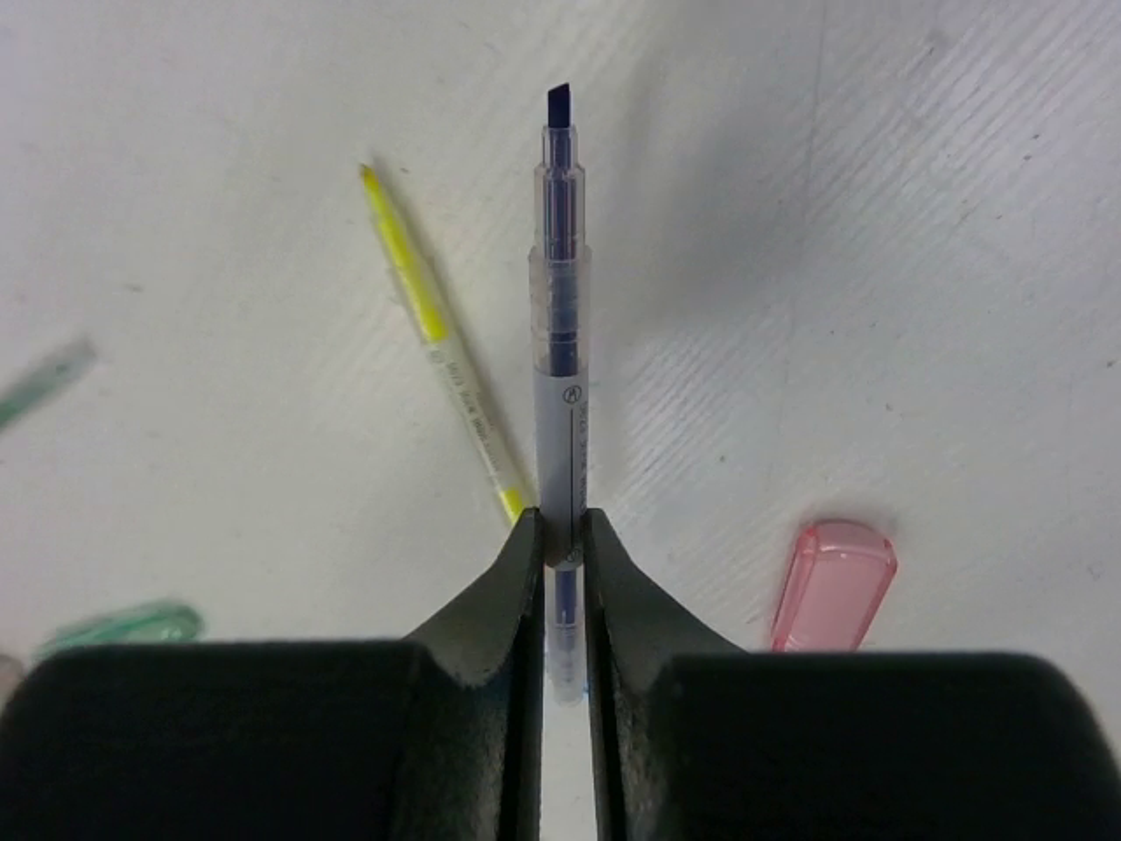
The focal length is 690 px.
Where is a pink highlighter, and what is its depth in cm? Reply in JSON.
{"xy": [843, 565], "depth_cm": 19.0}
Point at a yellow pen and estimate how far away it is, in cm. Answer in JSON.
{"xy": [414, 279], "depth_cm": 17.7}
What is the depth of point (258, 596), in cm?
25.6
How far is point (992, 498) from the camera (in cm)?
18.5
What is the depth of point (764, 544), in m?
0.205
